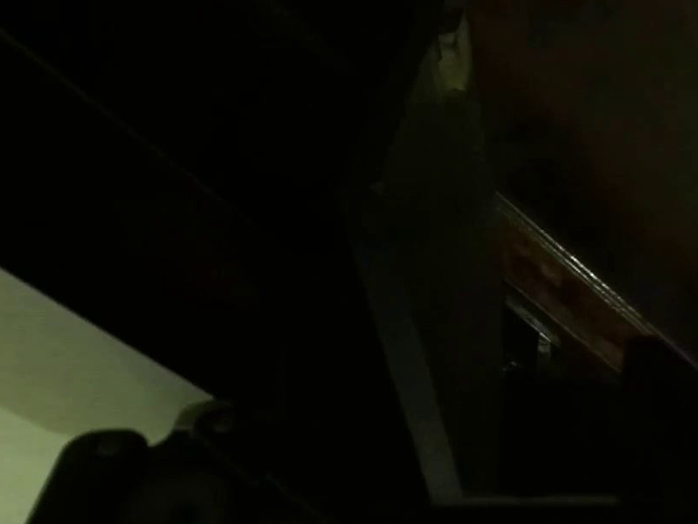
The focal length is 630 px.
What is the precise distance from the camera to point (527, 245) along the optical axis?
36.9 cm

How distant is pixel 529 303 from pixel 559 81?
13.4cm

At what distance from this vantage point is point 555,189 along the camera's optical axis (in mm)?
350

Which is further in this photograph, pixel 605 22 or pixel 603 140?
pixel 603 140

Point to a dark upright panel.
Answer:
[450,328]

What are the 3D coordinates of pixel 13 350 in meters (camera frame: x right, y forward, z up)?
(-0.069, 0.127, -0.018)

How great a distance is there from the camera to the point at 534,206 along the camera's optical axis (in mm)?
358

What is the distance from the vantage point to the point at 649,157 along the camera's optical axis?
1.080 feet

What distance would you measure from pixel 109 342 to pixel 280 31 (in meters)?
0.244

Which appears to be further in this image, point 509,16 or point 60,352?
point 509,16

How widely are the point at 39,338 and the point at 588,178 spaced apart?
0.295m

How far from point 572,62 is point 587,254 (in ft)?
0.369

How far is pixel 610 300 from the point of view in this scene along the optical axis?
1.246 feet

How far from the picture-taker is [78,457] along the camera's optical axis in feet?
0.335

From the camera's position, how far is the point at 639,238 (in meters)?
0.356

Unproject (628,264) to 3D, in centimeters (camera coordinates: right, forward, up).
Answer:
(16.1, 36.6, -0.2)

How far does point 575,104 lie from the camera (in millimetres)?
322

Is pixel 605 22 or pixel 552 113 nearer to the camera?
pixel 605 22
